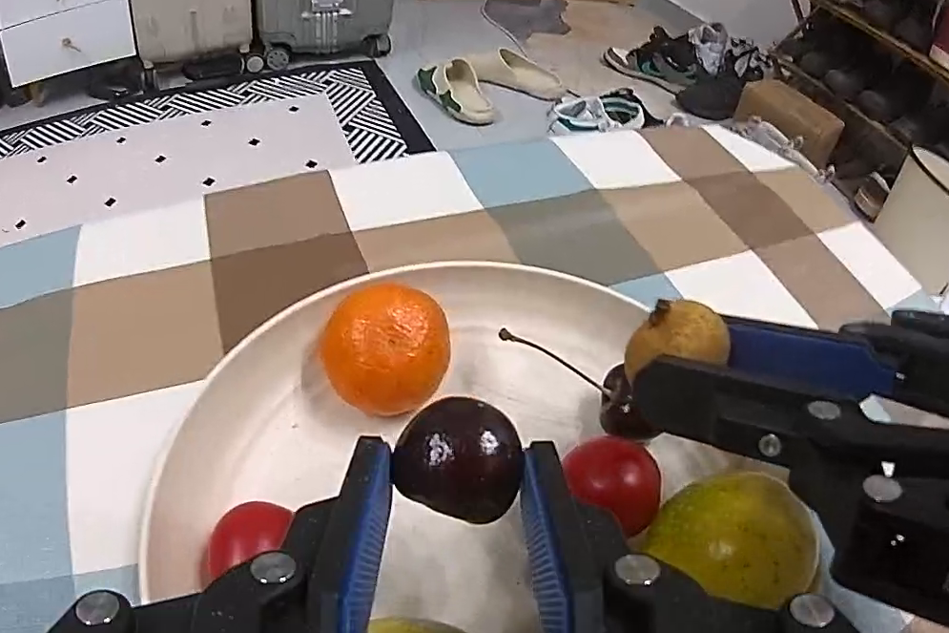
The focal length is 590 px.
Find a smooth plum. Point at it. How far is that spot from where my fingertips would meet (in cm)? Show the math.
Where the fingertips would meet: pixel (453, 458), depth ≈ 13.1 cm
Smooth plum: pixel (460, 459), depth ≈ 11.5 cm
Forward = object depth − fingertip depth = 11.5 − 13.1 = -1.6 cm
Right of the fingertips ≈ 0.1 cm
Down from the fingertips ≈ -0.4 cm
Straight-line distance = √(forward² + right² + down²) = √((-1.6)² + 0.1² + (-0.4)²) = 1.7 cm
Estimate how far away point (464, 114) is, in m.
1.197
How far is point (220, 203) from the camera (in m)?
0.265
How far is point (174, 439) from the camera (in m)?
0.150
